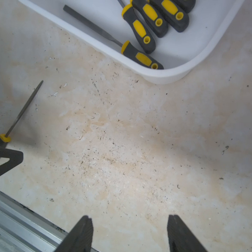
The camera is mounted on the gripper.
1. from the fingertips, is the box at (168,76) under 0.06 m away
no
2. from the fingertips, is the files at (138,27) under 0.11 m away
no
